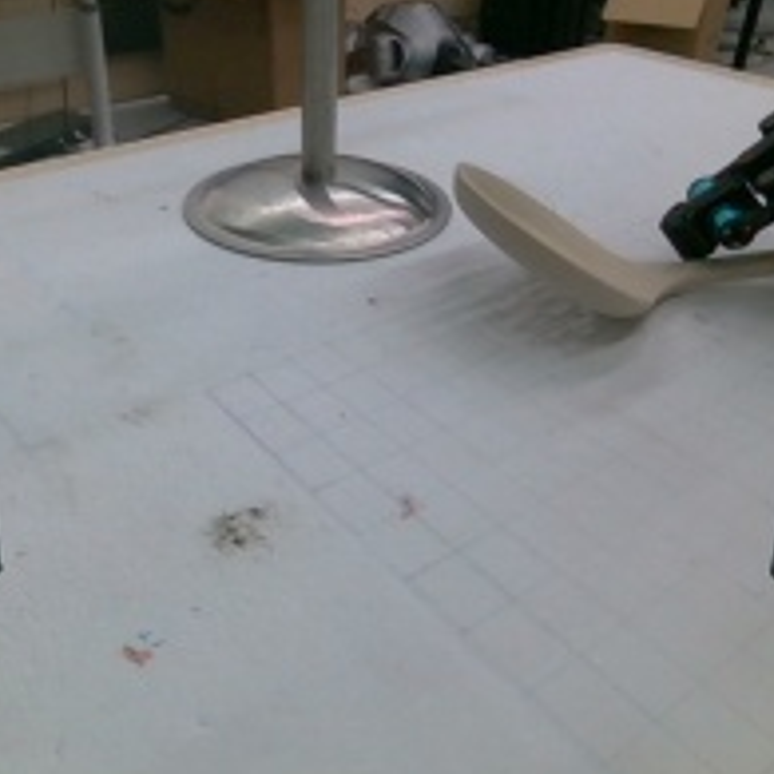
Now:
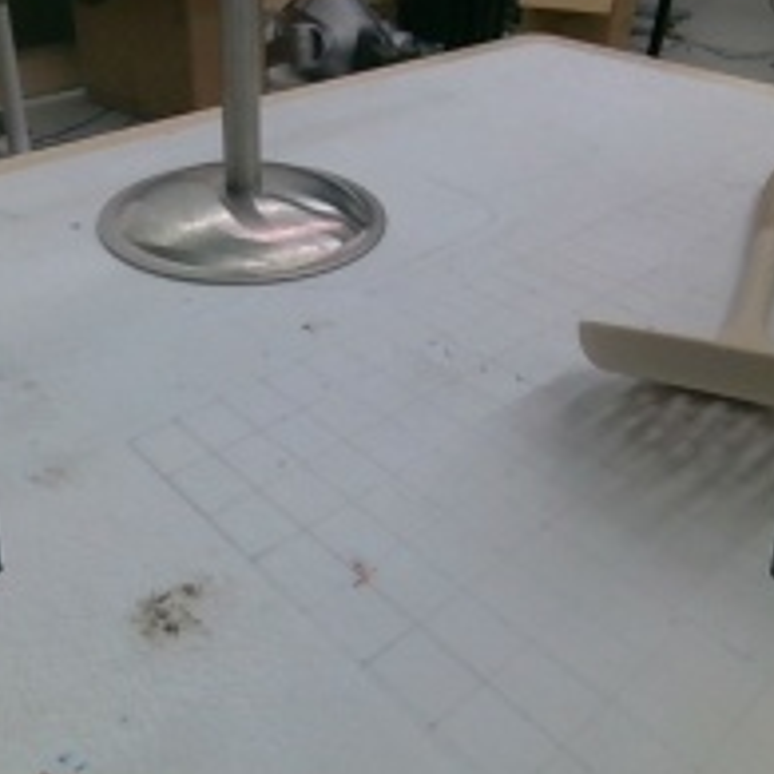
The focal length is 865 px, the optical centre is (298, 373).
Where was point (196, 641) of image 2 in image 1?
[260, 552]
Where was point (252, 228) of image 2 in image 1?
[324, 213]
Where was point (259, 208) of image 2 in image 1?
[332, 196]
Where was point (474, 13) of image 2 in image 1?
[555, 26]
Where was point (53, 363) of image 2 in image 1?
[141, 323]
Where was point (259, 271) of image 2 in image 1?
[330, 252]
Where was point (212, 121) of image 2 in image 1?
[291, 118]
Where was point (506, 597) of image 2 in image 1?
[538, 533]
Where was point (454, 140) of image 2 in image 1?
[521, 141]
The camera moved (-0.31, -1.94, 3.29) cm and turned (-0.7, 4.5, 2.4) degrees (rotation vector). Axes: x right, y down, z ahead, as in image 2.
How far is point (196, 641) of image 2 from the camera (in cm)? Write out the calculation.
In image 1: (260, 552)
Lens distortion: small
Without the rotation = (260, 552) rotated by (0.7, -4.5, -2.4) degrees = (199, 545)
Parallax in y = 545 - 641 = -96 px
Pixels from centre = 545 - 373 = 172 px
Depth = (focal length · move down - pixels from centre · move ahead) / parallax = (865 · (-1.94) - 172 · 3.29) / (-96) = (-1678.1 - 565.88) / (-96) = -2243.98 / (-96) = 23.4 cm
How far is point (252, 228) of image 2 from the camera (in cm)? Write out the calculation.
In image 1: (324, 213)
Lens distortion: small
Without the rotation = (324, 213) rotated by (0.7, -4.5, -2.4) degrees = (249, 202)
Parallax in y = 202 - 228 = -26 px
Pixels from centre = 202 - 373 = -171 px
Depth = (focal length · move down - pixels from centre · move ahead) / parallax = (865 · (-1.94) - (-171) · 3.29) / (-26) = (-1678.1 - (-562.59)) / (-26) = -1115.51 / (-26) = 42.9 cm
